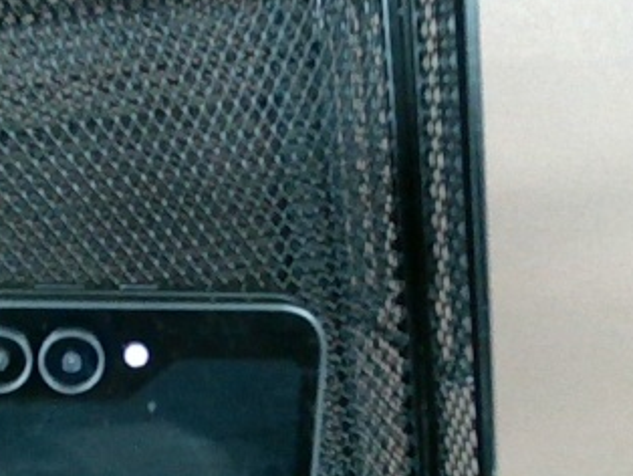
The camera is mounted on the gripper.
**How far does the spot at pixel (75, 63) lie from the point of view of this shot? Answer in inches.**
~10.4 inches.

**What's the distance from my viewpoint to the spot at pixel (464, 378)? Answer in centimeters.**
~16.1 centimeters.

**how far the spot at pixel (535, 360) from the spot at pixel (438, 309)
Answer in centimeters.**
~18.4 centimeters.

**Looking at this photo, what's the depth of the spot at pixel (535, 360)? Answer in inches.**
~13.1 inches.

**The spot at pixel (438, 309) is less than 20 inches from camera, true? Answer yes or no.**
Yes.

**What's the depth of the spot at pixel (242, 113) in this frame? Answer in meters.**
~0.282 meters.

